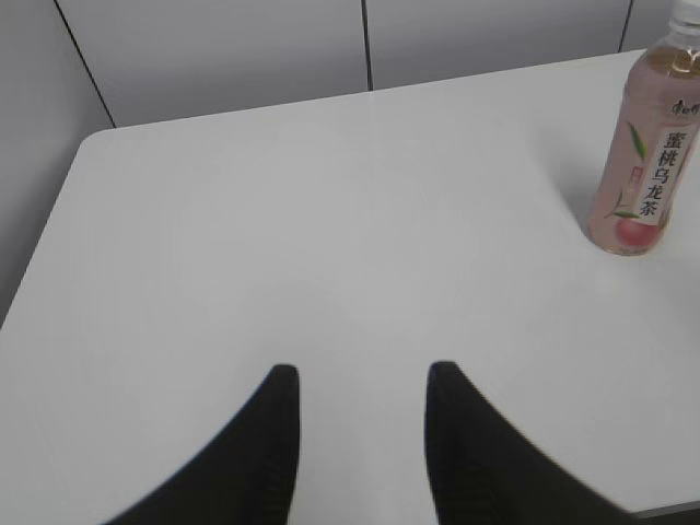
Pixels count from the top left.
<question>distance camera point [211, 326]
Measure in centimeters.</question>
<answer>Approx. 47.6 cm</answer>
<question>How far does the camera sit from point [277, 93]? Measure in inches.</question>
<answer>Approx. 32.5 in</answer>
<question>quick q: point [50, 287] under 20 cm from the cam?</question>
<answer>No</answer>
